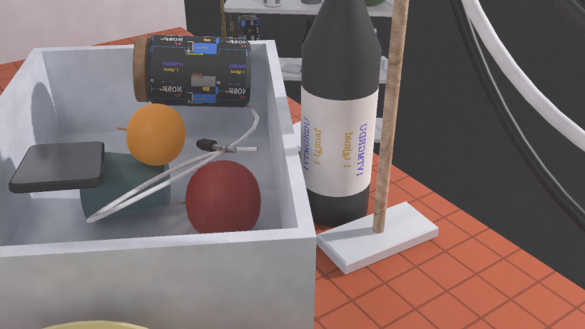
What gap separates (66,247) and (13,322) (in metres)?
0.082

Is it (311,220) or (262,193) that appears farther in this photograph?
(262,193)

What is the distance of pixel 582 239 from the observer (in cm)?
208.3

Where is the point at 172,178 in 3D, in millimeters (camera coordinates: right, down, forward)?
(-114, 14, 571)

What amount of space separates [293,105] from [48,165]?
0.416 meters

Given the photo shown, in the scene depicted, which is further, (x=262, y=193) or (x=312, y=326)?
(x=262, y=193)

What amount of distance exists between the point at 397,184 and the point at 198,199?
254mm

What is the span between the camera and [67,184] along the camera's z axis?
48.9 cm

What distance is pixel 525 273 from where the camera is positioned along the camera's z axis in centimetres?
57.9

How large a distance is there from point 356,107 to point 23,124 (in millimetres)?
371

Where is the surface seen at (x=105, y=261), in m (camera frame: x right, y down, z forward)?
(-0.134, 0.069, 0.429)

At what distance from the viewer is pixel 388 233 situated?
60.6 cm

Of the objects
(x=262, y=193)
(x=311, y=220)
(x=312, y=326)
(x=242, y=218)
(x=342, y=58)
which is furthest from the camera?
(x=262, y=193)

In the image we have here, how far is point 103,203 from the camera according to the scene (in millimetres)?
605

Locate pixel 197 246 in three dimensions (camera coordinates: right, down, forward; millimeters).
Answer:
(-68, 59, 430)

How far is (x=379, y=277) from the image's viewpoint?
574mm

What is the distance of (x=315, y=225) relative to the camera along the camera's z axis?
0.641 metres

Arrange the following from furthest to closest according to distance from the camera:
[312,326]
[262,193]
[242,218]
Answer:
[262,193]
[242,218]
[312,326]

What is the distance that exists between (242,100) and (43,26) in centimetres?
51.1

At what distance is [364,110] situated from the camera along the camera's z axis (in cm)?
57.2

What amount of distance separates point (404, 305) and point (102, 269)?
0.879 ft

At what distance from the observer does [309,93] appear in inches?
22.50
